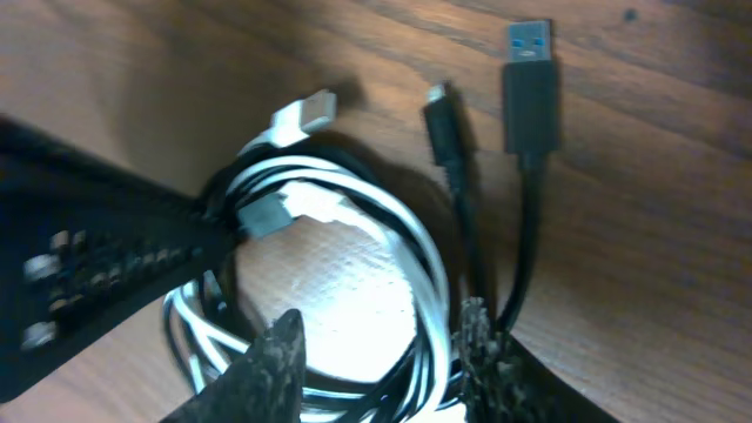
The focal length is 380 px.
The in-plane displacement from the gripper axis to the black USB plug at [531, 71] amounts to 4.9 centimeters right and 6.1 centimeters up.
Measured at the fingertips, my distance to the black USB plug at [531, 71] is 9.5 centimeters.
